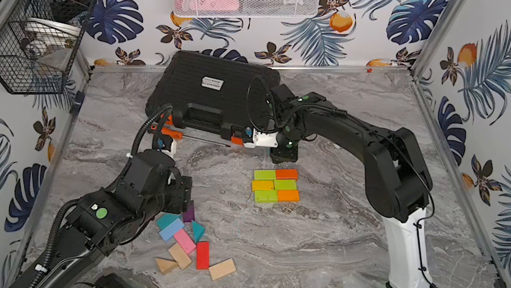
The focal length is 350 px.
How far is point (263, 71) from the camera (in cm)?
113.4
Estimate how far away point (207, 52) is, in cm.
124.3
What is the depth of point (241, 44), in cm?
119.9
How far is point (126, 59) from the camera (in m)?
1.271
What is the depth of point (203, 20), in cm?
113.2
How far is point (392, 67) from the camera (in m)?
1.278
